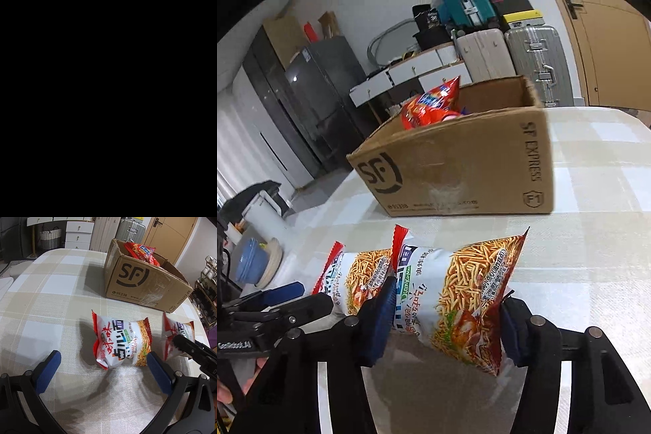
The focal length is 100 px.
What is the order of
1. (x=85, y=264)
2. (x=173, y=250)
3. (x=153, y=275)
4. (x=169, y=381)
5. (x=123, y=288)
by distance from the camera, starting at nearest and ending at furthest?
(x=169, y=381)
(x=153, y=275)
(x=123, y=288)
(x=85, y=264)
(x=173, y=250)

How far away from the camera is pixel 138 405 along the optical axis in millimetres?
122

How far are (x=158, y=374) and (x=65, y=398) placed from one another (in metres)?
0.12

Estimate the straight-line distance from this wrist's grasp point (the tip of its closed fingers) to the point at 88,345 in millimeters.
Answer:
36

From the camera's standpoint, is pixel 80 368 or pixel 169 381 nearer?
pixel 169 381

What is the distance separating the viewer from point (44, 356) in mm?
129

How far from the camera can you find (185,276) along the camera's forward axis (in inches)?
62.97

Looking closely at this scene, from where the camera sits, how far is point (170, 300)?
206 millimetres

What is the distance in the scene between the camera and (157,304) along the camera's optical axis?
22.0cm

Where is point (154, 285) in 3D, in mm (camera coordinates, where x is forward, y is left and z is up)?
(174, -89, 76)

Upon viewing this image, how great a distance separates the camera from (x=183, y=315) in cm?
28.3

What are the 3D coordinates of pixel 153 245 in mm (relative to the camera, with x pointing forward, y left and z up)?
(1387, -877, 1512)

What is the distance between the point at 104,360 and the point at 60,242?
1651mm

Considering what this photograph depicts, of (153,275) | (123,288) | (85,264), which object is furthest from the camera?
(85,264)

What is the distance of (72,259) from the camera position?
0.974ft

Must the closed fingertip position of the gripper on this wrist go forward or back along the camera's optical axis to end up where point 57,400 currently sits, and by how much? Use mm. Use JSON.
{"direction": "back", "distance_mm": 30}

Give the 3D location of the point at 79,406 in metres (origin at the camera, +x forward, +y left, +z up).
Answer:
(0.106, 0.039, -0.114)

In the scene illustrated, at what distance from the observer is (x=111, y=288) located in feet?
0.63

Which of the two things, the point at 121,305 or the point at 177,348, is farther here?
the point at 121,305

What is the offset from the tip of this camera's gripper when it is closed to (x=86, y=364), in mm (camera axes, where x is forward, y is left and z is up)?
(10, 27, -26)

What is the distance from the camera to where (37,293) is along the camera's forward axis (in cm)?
18.3

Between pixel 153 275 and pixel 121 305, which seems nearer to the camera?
pixel 153 275

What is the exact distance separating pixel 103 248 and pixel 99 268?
1.15 m

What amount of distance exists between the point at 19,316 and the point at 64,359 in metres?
0.13

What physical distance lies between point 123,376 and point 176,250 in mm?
2511

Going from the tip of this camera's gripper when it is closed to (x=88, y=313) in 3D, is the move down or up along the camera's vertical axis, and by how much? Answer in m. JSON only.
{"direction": "up", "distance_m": 0.052}

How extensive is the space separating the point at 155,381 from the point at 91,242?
1.47 metres
